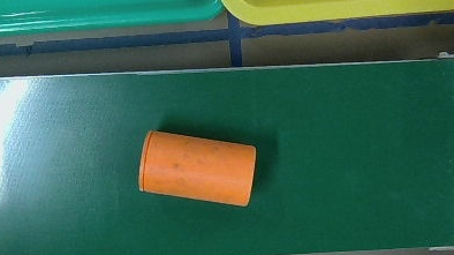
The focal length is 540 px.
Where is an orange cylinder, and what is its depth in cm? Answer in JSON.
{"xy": [187, 166], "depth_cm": 38.6}
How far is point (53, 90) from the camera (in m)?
0.405
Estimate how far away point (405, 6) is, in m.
0.441
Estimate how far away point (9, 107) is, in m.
0.406
